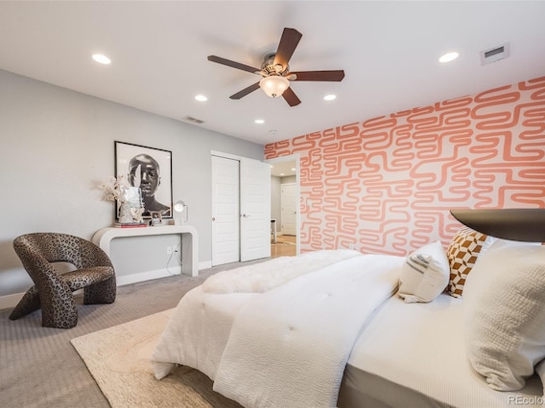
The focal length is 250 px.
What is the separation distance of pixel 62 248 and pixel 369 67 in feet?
12.1

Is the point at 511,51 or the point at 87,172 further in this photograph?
the point at 87,172

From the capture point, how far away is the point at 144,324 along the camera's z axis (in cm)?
217

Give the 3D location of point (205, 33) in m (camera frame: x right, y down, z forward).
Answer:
(-0.55, -1.39, 1.98)

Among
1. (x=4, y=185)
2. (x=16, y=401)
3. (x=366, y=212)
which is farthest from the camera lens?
(x=366, y=212)

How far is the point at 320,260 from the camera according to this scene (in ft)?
6.93

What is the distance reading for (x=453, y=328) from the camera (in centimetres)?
108

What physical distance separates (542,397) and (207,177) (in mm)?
4217

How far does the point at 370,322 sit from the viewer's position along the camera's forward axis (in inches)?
45.1

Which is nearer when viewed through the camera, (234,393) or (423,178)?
(234,393)

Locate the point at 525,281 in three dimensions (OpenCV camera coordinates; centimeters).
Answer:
(74, 23, 76)

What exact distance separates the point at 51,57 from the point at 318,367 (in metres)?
3.30

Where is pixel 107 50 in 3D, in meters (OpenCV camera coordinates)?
(-1.48, -1.38, 2.15)

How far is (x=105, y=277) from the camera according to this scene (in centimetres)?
243

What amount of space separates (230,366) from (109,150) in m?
3.23

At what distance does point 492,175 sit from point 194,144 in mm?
4161

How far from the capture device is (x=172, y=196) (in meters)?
3.84

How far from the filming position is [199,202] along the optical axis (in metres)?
4.21

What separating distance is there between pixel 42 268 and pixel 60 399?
1.19 metres

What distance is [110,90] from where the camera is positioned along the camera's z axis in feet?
9.52

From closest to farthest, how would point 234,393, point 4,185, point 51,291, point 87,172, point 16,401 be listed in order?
point 234,393, point 16,401, point 51,291, point 4,185, point 87,172

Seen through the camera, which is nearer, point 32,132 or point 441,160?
point 32,132

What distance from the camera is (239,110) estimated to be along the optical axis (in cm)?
352
